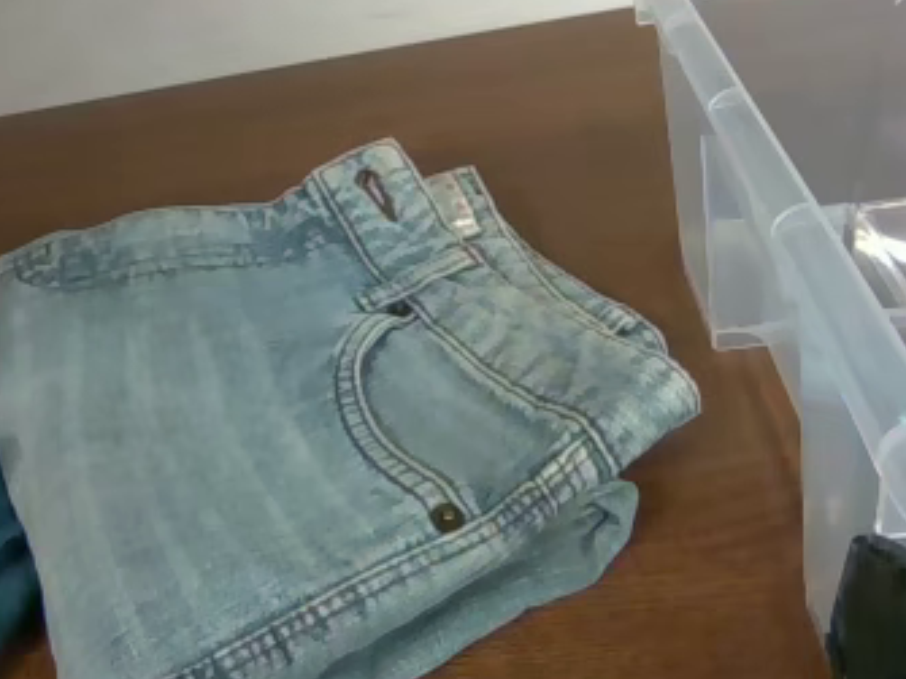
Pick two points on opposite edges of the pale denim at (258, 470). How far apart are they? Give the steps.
Real size ≈ 20.3 cm
Edges: (31, 535), (666, 356)
Size in pixels = √((666 − 31)² + (535 − 356)²) = 660 px
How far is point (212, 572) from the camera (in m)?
0.240
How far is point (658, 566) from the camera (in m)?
0.269
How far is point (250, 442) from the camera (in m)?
0.291
